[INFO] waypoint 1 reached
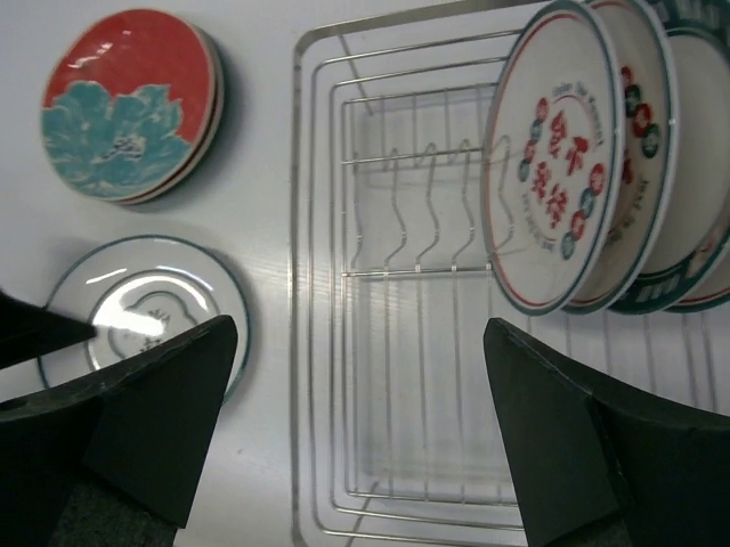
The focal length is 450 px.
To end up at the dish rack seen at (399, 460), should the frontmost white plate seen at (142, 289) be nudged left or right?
right
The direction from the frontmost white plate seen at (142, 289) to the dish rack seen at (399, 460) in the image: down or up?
down
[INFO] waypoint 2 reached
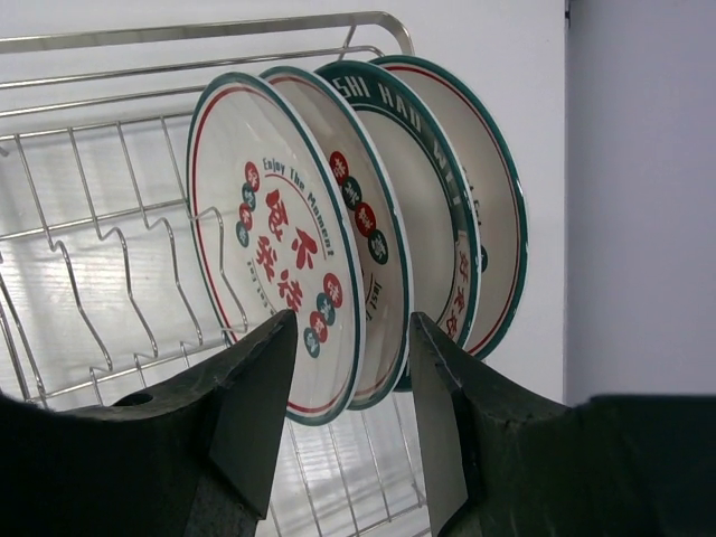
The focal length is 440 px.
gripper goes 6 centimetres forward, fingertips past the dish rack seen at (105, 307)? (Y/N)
N
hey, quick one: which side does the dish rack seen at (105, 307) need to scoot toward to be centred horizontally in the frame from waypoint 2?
right
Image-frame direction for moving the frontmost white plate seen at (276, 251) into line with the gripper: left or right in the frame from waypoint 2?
right
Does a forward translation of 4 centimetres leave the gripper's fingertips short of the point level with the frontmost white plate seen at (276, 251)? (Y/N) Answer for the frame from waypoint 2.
Y
